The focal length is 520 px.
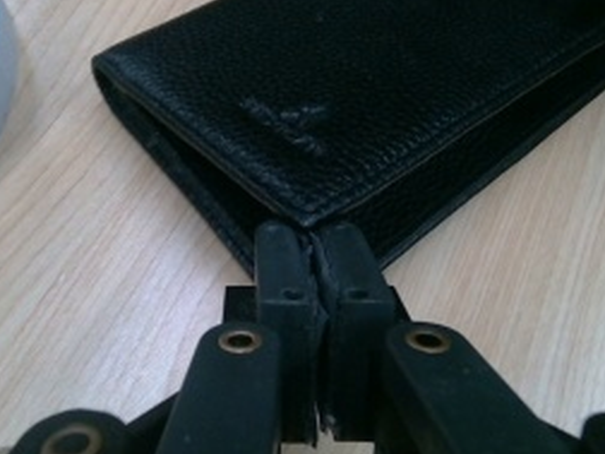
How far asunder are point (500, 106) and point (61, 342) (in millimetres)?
116

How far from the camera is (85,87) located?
157 millimetres

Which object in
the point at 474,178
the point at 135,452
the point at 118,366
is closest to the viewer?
the point at 135,452

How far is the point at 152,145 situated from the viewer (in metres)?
0.140

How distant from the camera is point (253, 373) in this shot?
0.214ft

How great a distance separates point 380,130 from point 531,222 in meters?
0.074

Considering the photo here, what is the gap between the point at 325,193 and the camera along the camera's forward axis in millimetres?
96

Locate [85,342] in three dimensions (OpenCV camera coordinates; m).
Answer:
(-0.053, 0.028, 0.123)

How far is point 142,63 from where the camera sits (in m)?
0.124

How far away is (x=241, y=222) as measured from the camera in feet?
0.380

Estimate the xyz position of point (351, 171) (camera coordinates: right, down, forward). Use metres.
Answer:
(0.009, -0.010, 0.099)

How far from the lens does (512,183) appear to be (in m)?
0.164

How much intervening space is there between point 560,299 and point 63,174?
14.2 centimetres

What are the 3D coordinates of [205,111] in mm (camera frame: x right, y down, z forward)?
(-21, -25, 110)

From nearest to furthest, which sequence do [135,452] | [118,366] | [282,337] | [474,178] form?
[135,452] → [282,337] → [118,366] → [474,178]

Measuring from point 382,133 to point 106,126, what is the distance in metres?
0.088

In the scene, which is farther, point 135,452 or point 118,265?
point 118,265

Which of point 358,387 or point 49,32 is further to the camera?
point 49,32

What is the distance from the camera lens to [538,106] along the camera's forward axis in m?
0.166

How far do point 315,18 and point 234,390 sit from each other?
0.114 metres

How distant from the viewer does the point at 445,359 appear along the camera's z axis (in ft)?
0.227
